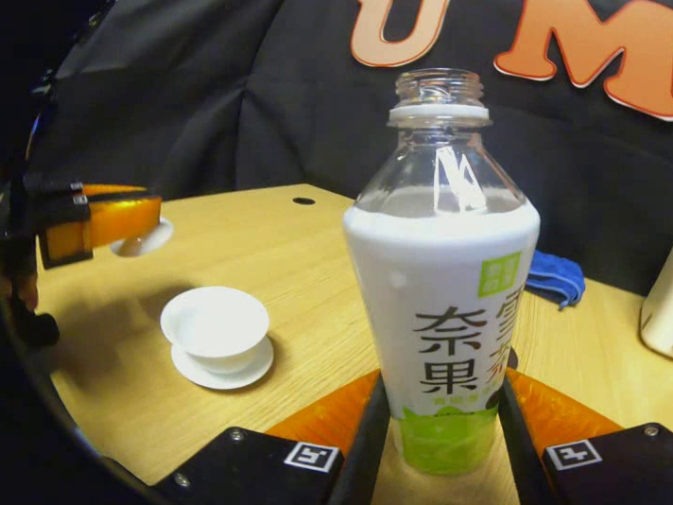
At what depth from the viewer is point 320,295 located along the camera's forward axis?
34.9 cm

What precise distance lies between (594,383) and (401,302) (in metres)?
0.291

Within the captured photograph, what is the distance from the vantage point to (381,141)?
1.926 feet

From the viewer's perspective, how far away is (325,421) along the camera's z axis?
98 millimetres

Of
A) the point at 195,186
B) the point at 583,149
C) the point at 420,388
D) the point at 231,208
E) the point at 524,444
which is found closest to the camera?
the point at 524,444

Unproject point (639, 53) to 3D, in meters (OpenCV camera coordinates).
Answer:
(0.426, -0.371, 0.181)

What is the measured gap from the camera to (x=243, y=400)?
204 mm

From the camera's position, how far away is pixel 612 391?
6.92 inches

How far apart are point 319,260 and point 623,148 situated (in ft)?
1.668

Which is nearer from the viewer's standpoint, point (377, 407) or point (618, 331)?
point (377, 407)

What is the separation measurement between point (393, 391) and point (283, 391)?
146 millimetres

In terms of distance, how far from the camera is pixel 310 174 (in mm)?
749

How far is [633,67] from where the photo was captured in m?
0.203

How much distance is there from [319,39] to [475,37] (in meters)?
0.389

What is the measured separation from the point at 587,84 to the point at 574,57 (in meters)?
0.063

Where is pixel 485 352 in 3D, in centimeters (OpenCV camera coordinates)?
(4.3, 3.6, 8.0)

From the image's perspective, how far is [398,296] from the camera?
76mm

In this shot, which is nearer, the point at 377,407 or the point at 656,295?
the point at 377,407

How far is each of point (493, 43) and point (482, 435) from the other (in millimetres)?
612

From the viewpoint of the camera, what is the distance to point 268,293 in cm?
34.8

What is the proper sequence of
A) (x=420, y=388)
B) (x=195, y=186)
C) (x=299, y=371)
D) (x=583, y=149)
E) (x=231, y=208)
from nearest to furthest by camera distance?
1. (x=420, y=388)
2. (x=299, y=371)
3. (x=583, y=149)
4. (x=231, y=208)
5. (x=195, y=186)

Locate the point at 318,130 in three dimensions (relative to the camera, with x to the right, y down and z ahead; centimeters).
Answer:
(-6.3, -32.6, 68.0)

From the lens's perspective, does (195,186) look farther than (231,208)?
Yes
